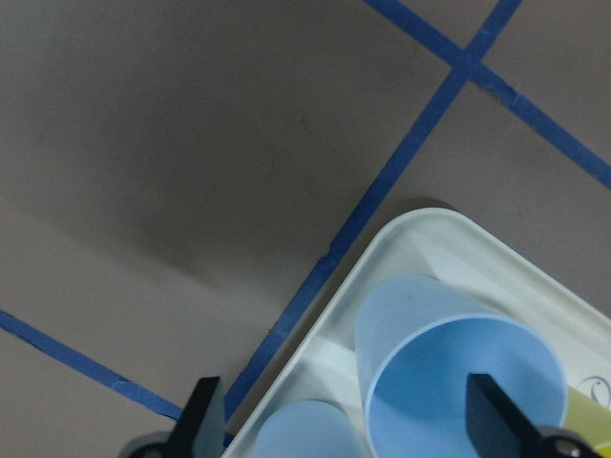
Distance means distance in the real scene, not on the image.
Pixel <256, 123> and pixel <111, 353> are 14 centimeters apart.
Measured point to point, pixel <22, 236> and pixel <567, 320> are 30 centimeters apart.
For pixel <188, 445> versus pixel <111, 353>, closer to the camera is pixel <188, 445>.
Judging by eye, pixel <22, 236> is 22 centimeters from the camera.
